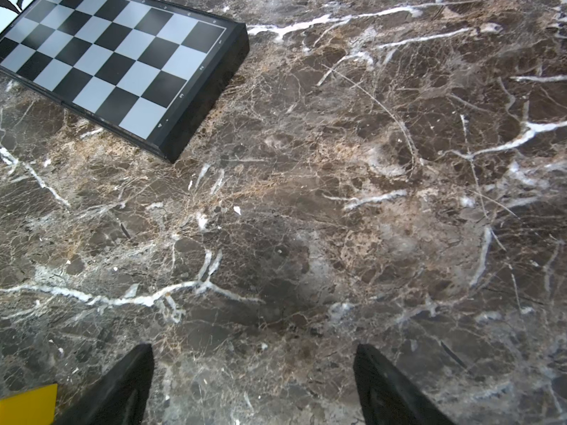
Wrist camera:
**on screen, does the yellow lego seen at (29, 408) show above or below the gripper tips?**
Below.

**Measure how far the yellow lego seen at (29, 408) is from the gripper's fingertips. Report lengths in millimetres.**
Around 171mm.

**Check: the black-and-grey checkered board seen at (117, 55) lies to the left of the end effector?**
Yes.

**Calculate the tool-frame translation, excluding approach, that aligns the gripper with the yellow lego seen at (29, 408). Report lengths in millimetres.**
Left 146mm; down 85mm.

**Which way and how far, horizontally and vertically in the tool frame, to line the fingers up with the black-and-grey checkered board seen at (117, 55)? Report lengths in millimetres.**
Left 136mm; up 117mm.

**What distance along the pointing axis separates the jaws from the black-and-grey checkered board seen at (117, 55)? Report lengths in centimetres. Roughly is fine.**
Around 22cm.

